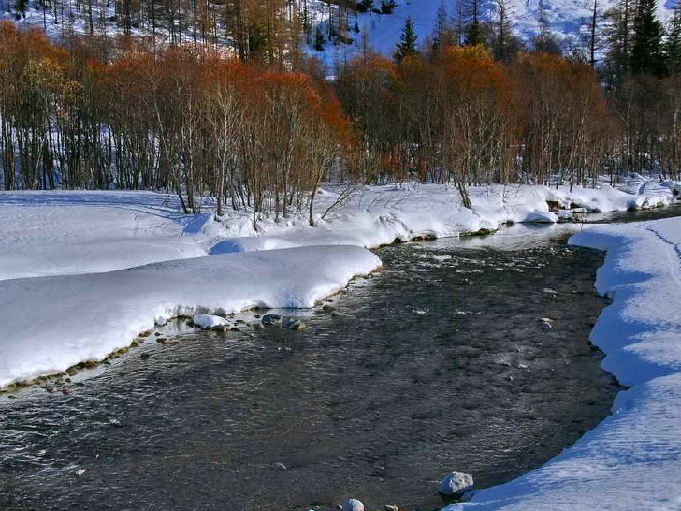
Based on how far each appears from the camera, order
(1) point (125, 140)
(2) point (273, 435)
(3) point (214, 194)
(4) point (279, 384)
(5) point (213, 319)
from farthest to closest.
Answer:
1. (1) point (125, 140)
2. (3) point (214, 194)
3. (5) point (213, 319)
4. (4) point (279, 384)
5. (2) point (273, 435)

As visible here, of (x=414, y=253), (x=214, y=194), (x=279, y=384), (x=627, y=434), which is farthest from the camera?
(x=214, y=194)

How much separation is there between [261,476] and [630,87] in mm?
63181

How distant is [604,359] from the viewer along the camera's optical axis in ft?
41.2

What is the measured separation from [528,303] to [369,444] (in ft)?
32.0

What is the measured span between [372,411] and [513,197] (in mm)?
30624

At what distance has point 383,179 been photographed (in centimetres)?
5365

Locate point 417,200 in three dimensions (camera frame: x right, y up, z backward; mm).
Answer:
(4323, 3069, -36313)

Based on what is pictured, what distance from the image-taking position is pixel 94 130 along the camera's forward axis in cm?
4480

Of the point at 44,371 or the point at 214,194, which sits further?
the point at 214,194

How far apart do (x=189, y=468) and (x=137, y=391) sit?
3.32 metres

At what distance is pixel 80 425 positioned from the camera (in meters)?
10.0

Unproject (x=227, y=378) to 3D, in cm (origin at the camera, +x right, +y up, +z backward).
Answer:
(-213, -232, -1219)

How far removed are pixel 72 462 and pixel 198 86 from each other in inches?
908

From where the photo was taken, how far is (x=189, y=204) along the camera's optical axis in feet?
96.6

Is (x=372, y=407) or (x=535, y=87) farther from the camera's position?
(x=535, y=87)

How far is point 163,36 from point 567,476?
3180 inches

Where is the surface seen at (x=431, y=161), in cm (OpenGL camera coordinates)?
(718, 740, -5101)

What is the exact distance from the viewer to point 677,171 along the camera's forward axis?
54237 mm

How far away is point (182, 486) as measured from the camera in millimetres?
8130

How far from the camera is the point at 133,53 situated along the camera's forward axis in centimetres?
4222

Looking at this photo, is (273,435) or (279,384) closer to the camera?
(273,435)

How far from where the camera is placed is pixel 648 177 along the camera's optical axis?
188 ft
